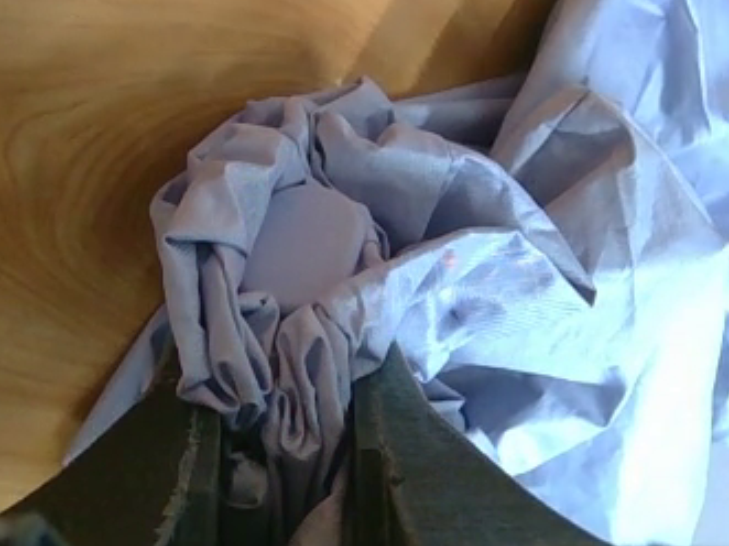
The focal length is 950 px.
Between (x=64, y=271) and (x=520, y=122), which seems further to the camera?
(x=520, y=122)

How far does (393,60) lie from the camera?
17.8cm

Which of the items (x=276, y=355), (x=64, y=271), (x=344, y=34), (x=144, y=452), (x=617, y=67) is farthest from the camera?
(x=617, y=67)

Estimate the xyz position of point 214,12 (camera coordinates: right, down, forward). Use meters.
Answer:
(-0.022, -0.038, 0.134)

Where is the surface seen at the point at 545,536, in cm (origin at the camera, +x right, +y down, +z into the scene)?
(1.3, 1.9, 7.3)

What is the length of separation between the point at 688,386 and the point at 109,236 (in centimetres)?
12.2

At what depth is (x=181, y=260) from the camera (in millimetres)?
119

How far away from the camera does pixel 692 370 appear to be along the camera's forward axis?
0.198 m

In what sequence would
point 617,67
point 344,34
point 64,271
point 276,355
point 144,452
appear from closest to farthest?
point 144,452
point 276,355
point 64,271
point 344,34
point 617,67

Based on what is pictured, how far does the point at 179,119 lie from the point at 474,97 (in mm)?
72

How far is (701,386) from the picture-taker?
0.203 metres

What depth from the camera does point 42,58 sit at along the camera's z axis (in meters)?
0.115

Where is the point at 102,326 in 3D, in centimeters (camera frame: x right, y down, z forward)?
(-4.3, 0.9, 15.3)

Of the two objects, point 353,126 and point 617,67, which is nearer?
point 353,126

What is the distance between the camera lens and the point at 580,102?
0.178 m

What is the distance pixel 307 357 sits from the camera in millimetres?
114

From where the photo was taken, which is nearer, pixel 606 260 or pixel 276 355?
pixel 276 355

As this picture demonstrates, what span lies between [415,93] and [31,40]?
92mm

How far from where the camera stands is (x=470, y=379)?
16.6 centimetres

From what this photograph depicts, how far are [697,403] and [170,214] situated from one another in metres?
0.129

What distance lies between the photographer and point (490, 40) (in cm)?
20.5

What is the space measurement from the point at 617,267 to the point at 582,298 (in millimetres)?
12

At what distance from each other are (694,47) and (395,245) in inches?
4.08
